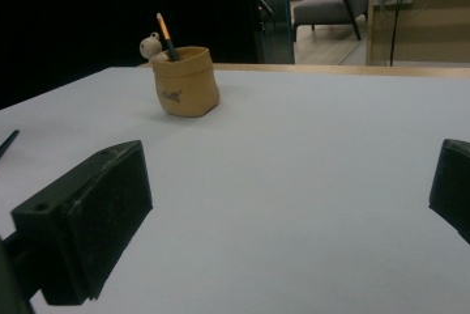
Tell me the width of the tan cup seen at column 188, row 94 in the real world.
Answer: 7.7 cm
What distance is the tan cup seen at column 188, row 94 from the camera at?
Answer: 36.6 cm
